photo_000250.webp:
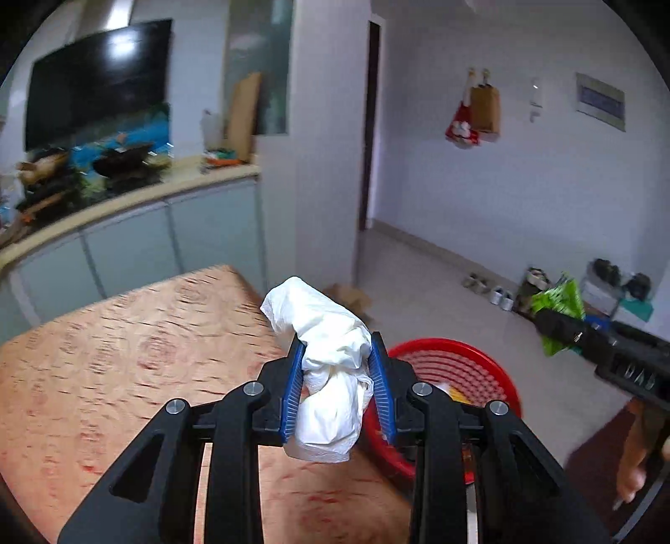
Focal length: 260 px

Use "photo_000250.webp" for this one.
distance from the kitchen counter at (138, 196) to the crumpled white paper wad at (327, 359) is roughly 94.2 centimeters
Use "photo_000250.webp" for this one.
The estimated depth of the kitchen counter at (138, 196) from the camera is 67.0 centimeters.
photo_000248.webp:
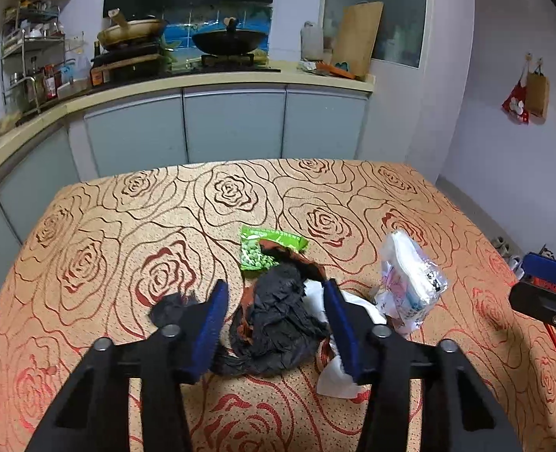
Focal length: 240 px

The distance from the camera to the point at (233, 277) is 19.1 centimeters.
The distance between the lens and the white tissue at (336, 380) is 11.2 centimeters.
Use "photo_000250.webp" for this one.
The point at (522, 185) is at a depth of 128.2 centimeters.
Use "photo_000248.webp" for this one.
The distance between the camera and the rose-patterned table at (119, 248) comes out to 20.0 centimeters.
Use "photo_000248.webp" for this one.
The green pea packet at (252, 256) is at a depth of 18.7 centimeters.
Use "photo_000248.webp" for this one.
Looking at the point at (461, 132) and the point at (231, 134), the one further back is the point at (461, 132).
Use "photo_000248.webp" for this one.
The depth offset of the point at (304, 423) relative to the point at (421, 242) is -13.4 centimeters.
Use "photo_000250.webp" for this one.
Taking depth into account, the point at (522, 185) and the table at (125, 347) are 196.7 centimeters apart.
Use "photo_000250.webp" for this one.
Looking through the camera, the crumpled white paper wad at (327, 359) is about 9.7 centimeters away.
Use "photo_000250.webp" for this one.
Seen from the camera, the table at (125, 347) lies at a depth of 26.5 centimeters.
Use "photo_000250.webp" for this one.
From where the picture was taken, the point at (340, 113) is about 76.3 centimeters away.
